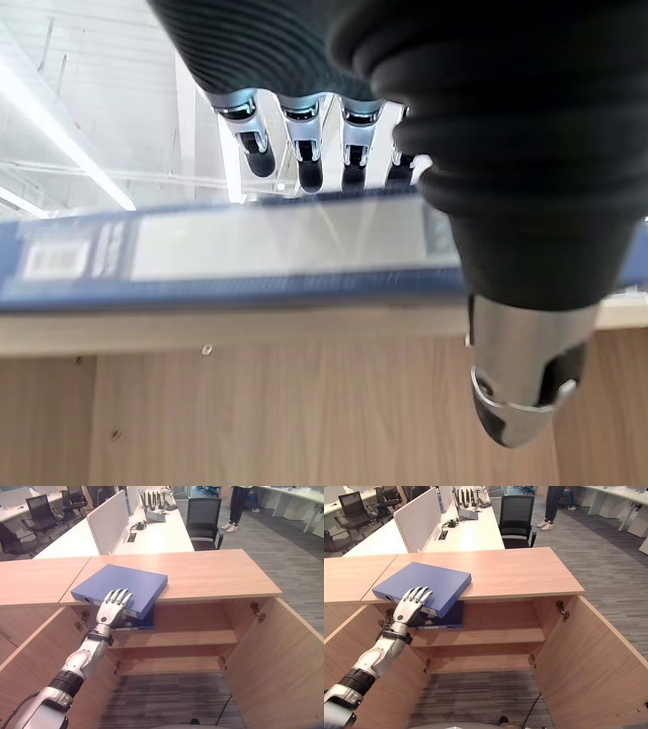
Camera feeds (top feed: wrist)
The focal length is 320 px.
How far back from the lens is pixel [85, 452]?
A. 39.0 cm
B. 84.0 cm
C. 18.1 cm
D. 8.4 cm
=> A. 39.0 cm
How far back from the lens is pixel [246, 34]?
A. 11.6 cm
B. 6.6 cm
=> B. 6.6 cm
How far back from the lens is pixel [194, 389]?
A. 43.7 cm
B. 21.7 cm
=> A. 43.7 cm
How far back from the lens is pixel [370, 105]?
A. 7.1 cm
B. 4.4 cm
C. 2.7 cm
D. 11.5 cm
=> D. 11.5 cm
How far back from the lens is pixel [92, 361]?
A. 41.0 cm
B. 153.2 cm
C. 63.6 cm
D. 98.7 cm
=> A. 41.0 cm
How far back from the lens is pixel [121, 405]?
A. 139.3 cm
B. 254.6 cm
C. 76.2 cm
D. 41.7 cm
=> D. 41.7 cm
